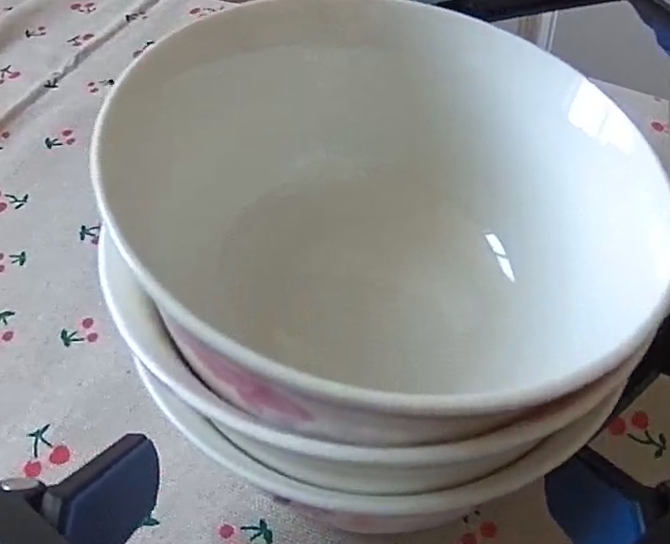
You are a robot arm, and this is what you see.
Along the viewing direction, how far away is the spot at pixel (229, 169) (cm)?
15.0 cm

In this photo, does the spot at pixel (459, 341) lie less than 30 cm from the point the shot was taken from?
yes

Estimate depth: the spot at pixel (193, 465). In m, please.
0.179 m

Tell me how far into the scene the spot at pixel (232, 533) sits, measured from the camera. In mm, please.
166 mm

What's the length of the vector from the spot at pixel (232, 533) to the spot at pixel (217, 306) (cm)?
6.4 cm

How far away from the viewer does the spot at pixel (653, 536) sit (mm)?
81 mm

